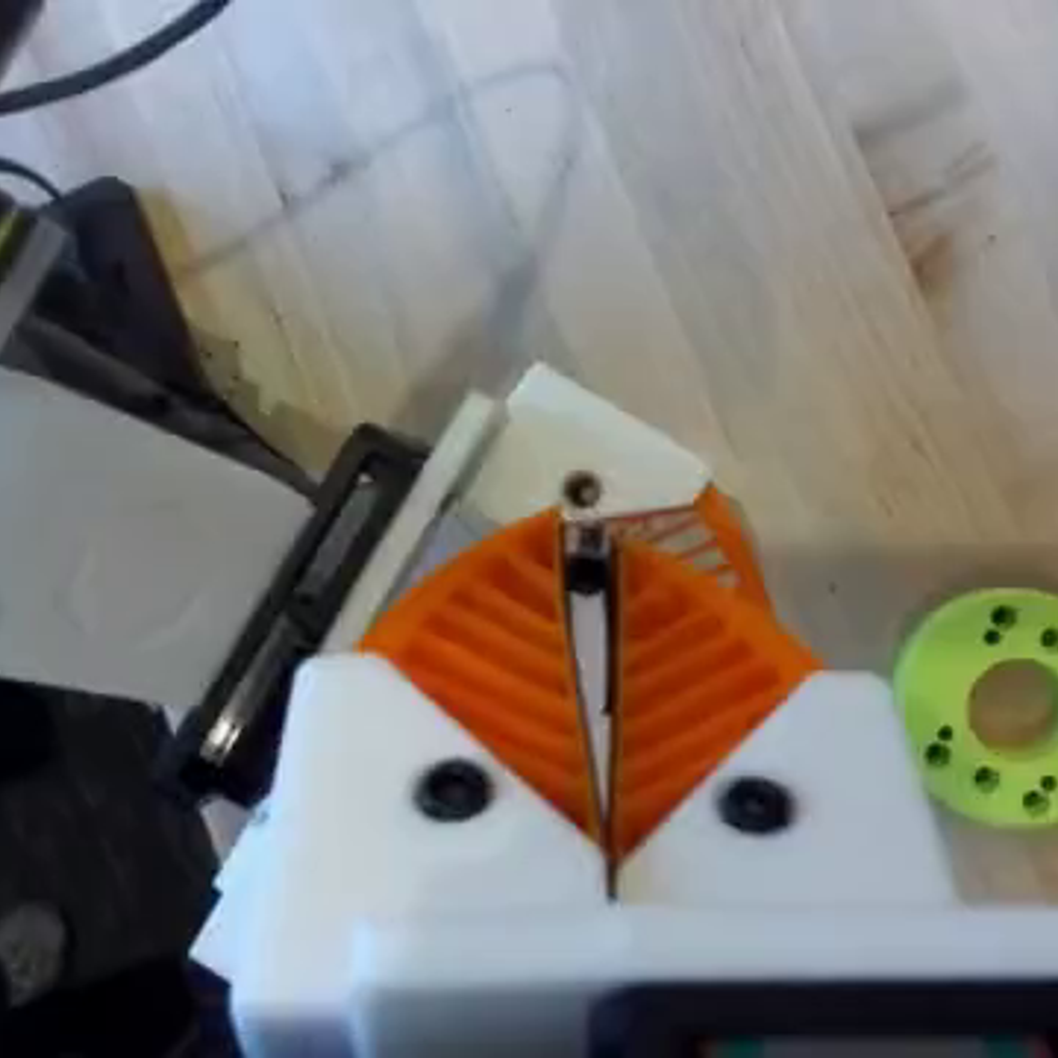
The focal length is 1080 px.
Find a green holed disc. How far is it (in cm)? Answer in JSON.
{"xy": [1003, 633], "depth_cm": 39.7}
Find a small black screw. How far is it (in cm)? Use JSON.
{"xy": [756, 803], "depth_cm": 14.6}
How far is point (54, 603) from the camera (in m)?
0.210
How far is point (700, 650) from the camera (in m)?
0.168
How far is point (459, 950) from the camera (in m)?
0.110
